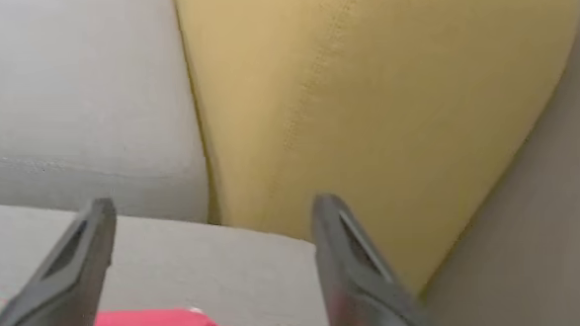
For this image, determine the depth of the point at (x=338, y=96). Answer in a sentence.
Measured from the camera, the point at (x=338, y=96) is 51 cm away.
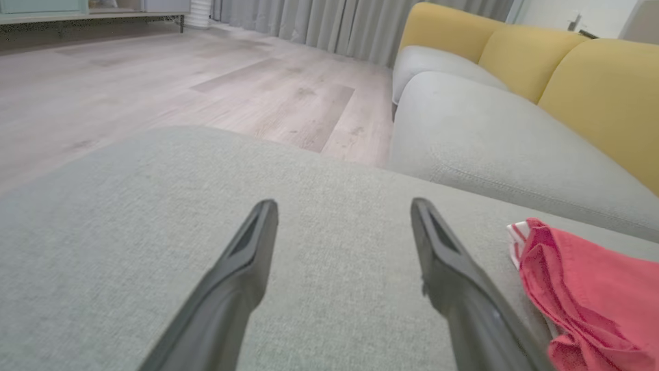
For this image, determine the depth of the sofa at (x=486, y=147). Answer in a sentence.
Measured from the camera, the sofa at (x=486, y=147) is 65 cm away.
